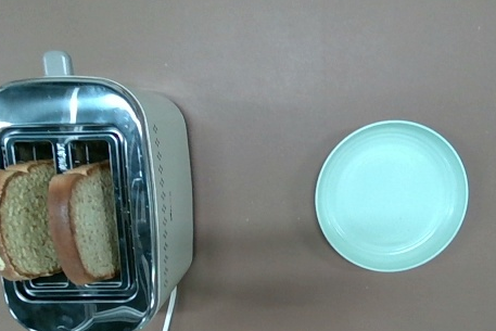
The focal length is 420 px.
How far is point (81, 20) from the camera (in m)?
0.529
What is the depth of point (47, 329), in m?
0.410
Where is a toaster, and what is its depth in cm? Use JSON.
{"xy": [63, 117], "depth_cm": 37.2}
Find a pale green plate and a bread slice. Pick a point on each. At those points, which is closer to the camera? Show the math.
Pale green plate: at (393, 190), depth ≈ 56.2 cm
Bread slice: at (14, 191), depth ≈ 35.7 cm
Compare the depths: 35.7 < 56.2
Answer: bread slice
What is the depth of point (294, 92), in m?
0.545
